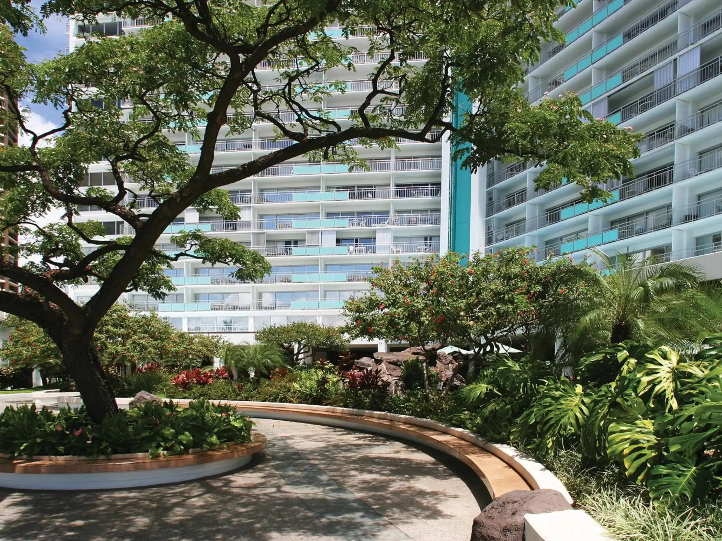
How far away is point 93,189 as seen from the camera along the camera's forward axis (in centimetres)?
1185

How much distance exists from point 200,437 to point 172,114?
5.96m

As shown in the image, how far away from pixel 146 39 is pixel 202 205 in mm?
3466

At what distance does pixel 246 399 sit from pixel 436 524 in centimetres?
1308

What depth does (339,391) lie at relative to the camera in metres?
17.3

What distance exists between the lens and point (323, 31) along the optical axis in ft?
33.1

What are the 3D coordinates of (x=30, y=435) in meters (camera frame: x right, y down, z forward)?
(-4.65, 2.32, 8.56)

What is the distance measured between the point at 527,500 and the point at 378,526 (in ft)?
6.45

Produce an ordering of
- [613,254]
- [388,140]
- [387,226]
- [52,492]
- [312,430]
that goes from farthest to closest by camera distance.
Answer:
[387,226] → [613,254] → [312,430] → [388,140] → [52,492]

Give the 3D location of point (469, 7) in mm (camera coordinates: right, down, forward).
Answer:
(1317, -3203, 7247)

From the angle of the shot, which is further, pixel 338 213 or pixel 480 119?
pixel 338 213

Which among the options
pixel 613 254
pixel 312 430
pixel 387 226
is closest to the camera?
pixel 312 430

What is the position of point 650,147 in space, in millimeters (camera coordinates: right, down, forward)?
(13666, -5815, 27831)

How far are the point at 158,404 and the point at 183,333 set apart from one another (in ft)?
54.7

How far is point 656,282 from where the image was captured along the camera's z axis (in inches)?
408

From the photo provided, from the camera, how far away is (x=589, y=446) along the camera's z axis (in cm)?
632

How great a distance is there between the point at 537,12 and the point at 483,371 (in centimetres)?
637

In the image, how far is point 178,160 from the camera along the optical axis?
11.7 meters

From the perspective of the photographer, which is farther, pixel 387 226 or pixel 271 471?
pixel 387 226

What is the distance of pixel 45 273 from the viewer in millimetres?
10977

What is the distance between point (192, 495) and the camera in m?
7.76

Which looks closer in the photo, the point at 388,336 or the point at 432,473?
the point at 432,473

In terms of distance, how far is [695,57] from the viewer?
83.0ft
